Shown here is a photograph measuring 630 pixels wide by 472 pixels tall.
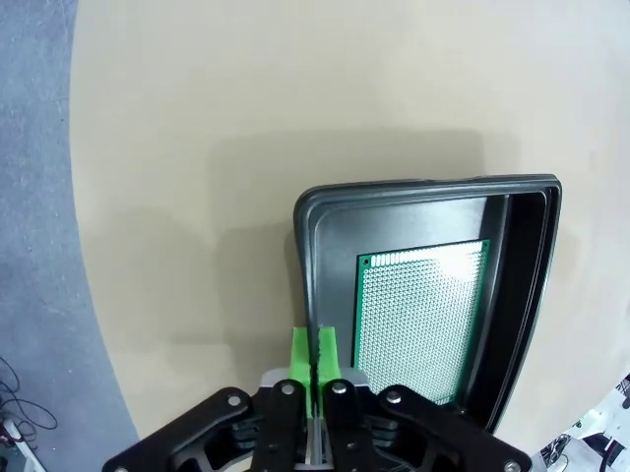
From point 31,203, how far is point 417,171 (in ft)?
3.598

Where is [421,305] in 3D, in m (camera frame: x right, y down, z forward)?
(0.051, 0.031, 0.165)

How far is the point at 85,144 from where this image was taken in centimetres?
10.9

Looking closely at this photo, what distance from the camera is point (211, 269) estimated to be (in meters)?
0.141

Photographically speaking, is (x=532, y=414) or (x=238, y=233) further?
(x=532, y=414)

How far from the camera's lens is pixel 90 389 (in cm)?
103.2

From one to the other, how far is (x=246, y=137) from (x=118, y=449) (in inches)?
62.81

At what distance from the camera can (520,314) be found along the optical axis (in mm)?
162

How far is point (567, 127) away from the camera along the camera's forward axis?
0.188m

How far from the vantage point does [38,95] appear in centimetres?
71.8

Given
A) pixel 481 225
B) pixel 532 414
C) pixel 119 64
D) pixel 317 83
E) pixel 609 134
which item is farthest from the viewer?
pixel 532 414

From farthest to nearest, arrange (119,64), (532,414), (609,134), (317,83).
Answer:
(532,414), (609,134), (317,83), (119,64)

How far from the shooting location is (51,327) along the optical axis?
0.925m

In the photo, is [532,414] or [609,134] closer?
[609,134]

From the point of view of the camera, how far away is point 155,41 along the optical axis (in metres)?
0.106

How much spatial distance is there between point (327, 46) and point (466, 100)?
7.6 cm

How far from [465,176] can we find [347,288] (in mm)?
84

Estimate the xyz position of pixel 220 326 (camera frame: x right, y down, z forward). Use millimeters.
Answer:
(-42, 39, 151)

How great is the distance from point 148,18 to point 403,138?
0.385 feet

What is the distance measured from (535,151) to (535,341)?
0.163 meters

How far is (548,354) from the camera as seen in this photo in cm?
26.9

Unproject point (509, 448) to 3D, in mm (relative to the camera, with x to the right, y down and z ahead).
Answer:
(53, 57, 75)

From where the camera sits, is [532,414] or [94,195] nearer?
[94,195]
